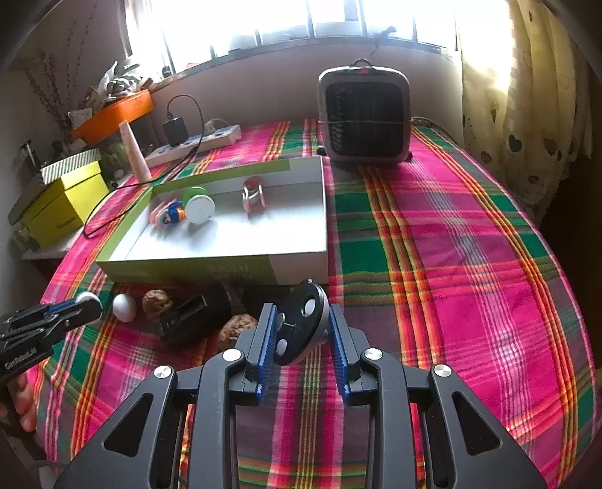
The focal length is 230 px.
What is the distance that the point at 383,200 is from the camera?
230mm

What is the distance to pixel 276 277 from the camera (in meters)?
0.166

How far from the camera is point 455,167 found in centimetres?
27.2

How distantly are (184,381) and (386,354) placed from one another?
7.5cm

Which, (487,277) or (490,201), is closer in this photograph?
(487,277)

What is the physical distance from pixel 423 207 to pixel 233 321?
0.211 meters

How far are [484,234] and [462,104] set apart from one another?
52.5 cm

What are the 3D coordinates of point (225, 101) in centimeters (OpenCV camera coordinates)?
(-20.8, -42.5, 52.9)

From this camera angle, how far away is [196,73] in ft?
1.534

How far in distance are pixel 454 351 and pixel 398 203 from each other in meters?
0.159

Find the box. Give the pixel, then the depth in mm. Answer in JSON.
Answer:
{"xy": [211, 269], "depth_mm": 166}

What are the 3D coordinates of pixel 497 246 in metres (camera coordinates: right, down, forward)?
(0.194, -0.005, 0.164)

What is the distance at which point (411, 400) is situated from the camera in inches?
2.48

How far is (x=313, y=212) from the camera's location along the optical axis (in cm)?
22.8

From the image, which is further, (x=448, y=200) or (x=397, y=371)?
(x=448, y=200)

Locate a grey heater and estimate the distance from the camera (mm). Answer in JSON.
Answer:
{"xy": [363, 117], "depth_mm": 235}

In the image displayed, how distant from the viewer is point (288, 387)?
12.3cm

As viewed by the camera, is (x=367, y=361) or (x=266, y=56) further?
(x=266, y=56)

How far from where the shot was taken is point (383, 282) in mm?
164
